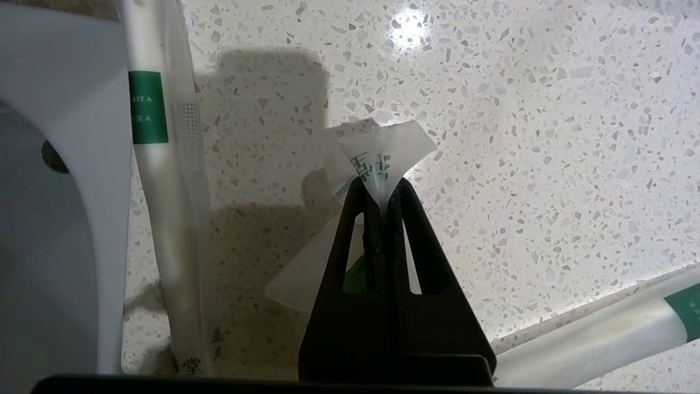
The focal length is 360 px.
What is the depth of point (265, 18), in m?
0.161
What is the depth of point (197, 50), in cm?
16.3
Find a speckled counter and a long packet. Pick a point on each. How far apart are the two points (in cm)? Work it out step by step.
Speckled counter: pixel (546, 163), depth ≈ 18.0 cm
Long packet: pixel (164, 219), depth ≈ 15.2 cm
Difference in the image plane ≈ 18.1 cm
Depth difference = 18.0 - 15.2 = 2.8 cm
Distance = √(difference in the image plane² + depth difference²) = √(18.1² + 2.8²) = 18.3 cm
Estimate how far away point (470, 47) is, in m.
0.168
